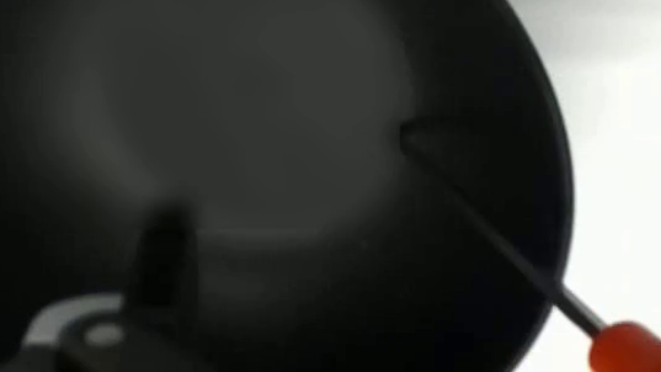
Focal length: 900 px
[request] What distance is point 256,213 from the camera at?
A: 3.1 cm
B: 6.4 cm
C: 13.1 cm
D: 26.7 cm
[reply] D
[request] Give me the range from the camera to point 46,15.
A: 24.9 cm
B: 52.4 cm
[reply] A
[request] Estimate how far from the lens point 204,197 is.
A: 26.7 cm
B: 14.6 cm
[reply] A
